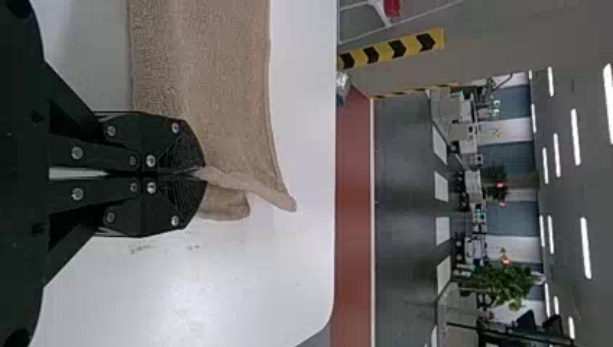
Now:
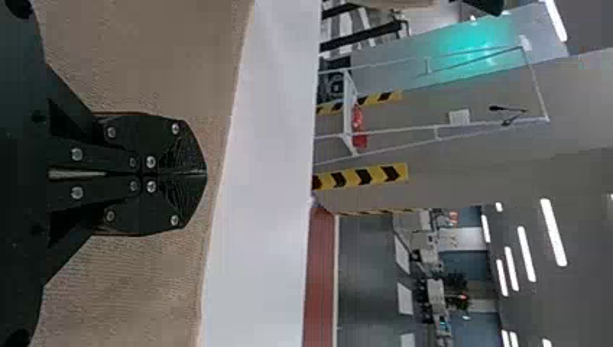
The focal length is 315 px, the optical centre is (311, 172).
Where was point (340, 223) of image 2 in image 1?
[375, 107]
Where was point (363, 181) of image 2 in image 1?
[397, 53]
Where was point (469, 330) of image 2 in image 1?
[505, 218]
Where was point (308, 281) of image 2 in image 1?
[346, 158]
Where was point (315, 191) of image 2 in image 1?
[348, 71]
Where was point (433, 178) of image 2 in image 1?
[472, 42]
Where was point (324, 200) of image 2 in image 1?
[358, 81]
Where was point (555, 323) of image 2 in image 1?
[596, 202]
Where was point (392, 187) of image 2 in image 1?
[427, 56]
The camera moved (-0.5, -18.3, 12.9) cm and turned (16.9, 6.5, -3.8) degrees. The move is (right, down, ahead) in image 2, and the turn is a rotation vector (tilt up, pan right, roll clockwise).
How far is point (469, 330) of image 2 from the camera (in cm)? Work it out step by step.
Match in image 1: (505, 218)
Lens distortion: small
Corrected for the turn = (505, 218) rotated by (-16.9, -6.5, 3.8) degrees = (468, 326)
Shift in y = 326 - 330 = -4 px, too small to triangulate
Depth: about 1281.1 cm
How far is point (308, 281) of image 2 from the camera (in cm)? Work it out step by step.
Match in image 1: (346, 158)
Lens distortion: small
Corrected for the turn = (346, 158) rotated by (-16.9, -6.5, 3.8) degrees = (308, 254)
Shift in y = 254 - 281 = -27 px
Pixels from centre = 254 - 172 = 82 px
Depth = (focal length * move down - pixels from centre * move ahead) / shift = (315 * (-18.3) - 82 * 12.9) / (-27) = (-5764.5 - 1057.8) / (-27) = -6822.3 / (-27) = 252.7 cm
